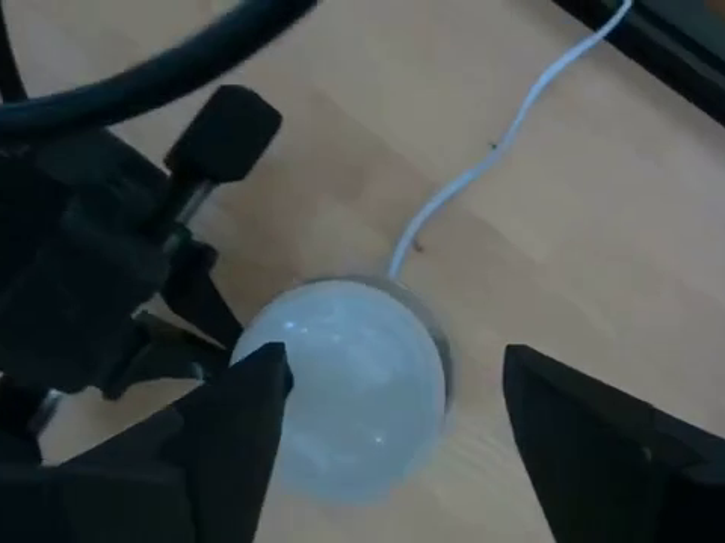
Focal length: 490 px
What's the camera depth reading for point (x=296, y=234)? (Unit: m) Answer in a sentence. -> Point (x=296, y=234) sits about 0.264 metres away.
how far between point (x=526, y=385) and point (x=465, y=202)
(Unit: m) Tell me briefly. -> 0.185 metres or so.
How far apart are point (x=533, y=322) and point (x=296, y=234) in real space, point to point? (Unit: m) Tell me briefly. -> Straight line: 0.134 metres.
Camera-to-point (x=508, y=32) range? (Unit: m) Answer in a sentence. -> Point (x=508, y=32) sits about 0.276 metres away.
Could you work out the distance between point (x=508, y=32) and point (x=515, y=201)? (Unit: m) Answer in a sentence. -> It comes to 0.096 metres.
How far off is point (x=310, y=230) from whoever took this picture? (Unit: m) Tell me briefly. -> 0.264 metres or so.
Which has the lower depth value, point (x=526, y=385) or point (x=465, y=202)? Answer in a sentence. -> Point (x=526, y=385) is closer to the camera.
